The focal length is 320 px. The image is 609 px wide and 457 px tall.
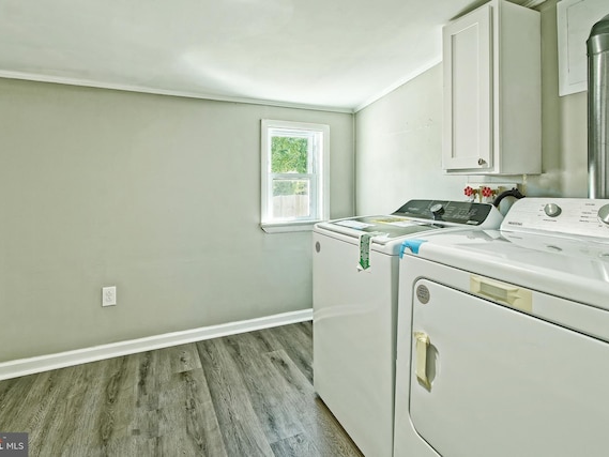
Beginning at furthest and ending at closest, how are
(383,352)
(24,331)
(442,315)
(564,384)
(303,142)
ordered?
(303,142), (24,331), (383,352), (442,315), (564,384)

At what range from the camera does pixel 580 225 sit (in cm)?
113

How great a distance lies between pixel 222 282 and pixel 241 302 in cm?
25

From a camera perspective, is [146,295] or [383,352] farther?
[146,295]

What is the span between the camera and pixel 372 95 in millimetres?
2692

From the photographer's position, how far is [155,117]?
7.87 feet

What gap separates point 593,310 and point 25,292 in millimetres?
2908

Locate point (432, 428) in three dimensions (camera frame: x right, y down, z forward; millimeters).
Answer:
(416, 651, 1041)

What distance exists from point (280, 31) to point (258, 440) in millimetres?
2089

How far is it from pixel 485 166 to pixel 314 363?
4.60ft

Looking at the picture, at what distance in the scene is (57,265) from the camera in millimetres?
2187

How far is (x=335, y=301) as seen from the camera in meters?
1.63

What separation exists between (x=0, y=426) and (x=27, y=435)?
20cm

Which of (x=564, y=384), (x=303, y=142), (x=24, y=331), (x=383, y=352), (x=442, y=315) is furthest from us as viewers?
(x=303, y=142)

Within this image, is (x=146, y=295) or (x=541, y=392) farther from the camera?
(x=146, y=295)

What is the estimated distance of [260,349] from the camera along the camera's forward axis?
2464mm

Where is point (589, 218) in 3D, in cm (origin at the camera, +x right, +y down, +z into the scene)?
(98, -3, 112)

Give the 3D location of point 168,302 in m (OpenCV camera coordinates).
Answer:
(-1.10, 0.59, 2.51)

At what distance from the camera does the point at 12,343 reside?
6.86ft

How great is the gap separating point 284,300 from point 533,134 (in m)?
2.20

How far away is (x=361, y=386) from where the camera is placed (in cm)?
143

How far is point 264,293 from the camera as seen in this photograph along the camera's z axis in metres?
2.85

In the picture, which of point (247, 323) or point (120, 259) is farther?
point (247, 323)
